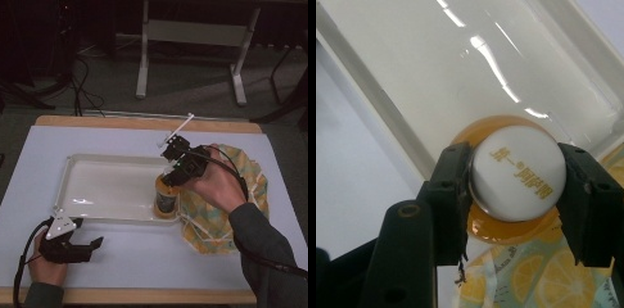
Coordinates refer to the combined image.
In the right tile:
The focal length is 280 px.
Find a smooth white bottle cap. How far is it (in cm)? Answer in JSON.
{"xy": [518, 171], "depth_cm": 9.0}
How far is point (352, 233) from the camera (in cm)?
25.9
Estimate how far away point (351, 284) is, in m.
0.06
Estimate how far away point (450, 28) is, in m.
0.28
